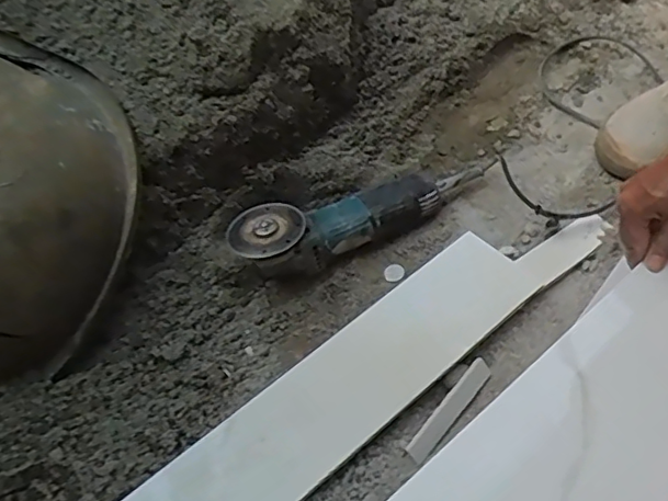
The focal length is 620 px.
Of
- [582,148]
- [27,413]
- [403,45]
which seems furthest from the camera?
[403,45]

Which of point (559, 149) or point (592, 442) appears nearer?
point (592, 442)

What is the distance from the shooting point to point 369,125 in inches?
34.77

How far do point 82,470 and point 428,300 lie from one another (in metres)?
0.380

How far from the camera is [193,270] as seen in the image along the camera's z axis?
0.765m

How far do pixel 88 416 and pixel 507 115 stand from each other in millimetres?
663

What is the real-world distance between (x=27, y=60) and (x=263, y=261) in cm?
34.6

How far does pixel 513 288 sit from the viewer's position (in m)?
0.677

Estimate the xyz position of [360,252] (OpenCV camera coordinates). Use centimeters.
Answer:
(3.4, 0.3, 77.9)

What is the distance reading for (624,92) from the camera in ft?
2.892

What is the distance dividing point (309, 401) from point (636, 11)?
2.747ft

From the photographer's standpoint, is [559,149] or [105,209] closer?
[105,209]

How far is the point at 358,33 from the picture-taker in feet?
2.995

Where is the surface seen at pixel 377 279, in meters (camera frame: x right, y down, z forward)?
(0.055, 0.035, 0.760)

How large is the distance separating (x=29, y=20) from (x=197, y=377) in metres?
0.448

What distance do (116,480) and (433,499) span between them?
30.5 centimetres

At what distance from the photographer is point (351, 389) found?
63.1 cm

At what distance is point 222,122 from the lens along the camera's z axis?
0.743m

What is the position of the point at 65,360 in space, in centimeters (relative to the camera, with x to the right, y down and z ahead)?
(-28.1, 11.6, 68.4)

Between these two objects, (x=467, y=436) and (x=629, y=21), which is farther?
(x=629, y=21)

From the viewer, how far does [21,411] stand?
650 mm

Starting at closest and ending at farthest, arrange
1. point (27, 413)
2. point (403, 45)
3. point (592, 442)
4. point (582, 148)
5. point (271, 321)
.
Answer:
1. point (592, 442)
2. point (27, 413)
3. point (271, 321)
4. point (582, 148)
5. point (403, 45)

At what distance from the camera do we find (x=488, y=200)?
2.639 feet
